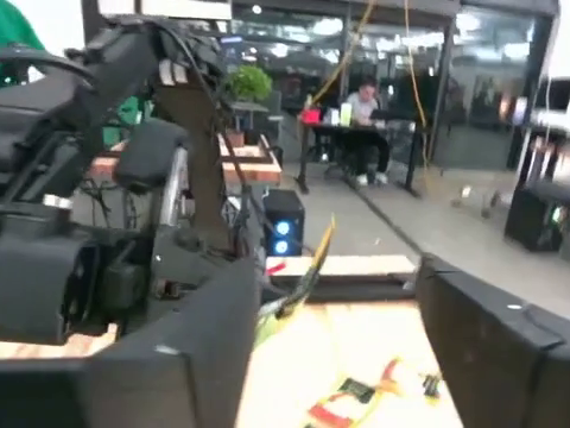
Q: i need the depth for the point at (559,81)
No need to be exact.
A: The point at (559,81) is at a depth of 333cm.
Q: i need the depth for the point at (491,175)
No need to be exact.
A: The point at (491,175) is at a depth of 492cm.
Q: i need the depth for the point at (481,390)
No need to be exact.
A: The point at (481,390) is at a depth of 7cm.
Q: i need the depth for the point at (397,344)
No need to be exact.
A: The point at (397,344) is at a depth of 58cm.
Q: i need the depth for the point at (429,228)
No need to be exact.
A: The point at (429,228) is at a depth of 346cm.
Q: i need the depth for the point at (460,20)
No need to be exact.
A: The point at (460,20) is at a depth of 437cm.
